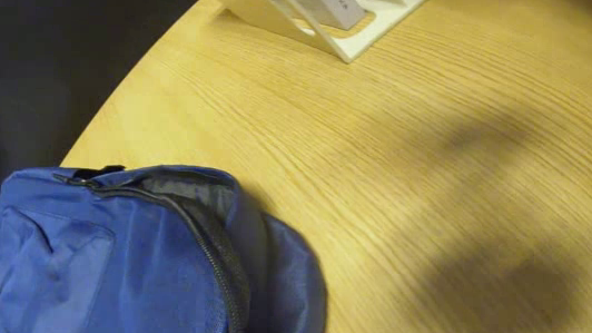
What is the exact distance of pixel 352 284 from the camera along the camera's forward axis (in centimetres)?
18.5

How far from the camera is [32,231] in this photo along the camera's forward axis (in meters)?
0.25

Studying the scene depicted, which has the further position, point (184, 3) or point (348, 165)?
point (184, 3)

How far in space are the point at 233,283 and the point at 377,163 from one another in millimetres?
131

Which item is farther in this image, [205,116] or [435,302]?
[205,116]

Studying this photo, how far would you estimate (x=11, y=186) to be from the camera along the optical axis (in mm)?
304

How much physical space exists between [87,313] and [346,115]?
0.24 meters

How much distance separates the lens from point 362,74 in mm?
265

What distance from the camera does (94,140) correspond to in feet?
1.74

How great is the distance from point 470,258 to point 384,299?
0.170 ft

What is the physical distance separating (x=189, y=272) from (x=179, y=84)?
357 mm

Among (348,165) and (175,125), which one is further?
(175,125)

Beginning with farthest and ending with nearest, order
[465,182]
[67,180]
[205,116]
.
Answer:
[205,116]
[67,180]
[465,182]

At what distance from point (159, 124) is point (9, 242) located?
241mm

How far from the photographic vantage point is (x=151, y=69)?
52.0 centimetres

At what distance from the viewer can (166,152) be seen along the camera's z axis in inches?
14.73

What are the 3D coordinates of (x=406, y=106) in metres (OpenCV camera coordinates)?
(0.077, -0.049, 0.233)

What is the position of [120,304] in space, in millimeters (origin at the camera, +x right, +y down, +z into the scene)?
(-94, 85, 163)

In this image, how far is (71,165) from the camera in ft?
1.78

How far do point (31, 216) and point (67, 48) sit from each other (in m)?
0.38

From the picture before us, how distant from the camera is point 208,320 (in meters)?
0.13

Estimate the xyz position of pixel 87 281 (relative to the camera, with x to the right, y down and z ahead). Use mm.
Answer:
(-139, 85, 196)

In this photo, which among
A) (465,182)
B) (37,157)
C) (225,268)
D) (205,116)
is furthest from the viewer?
(37,157)
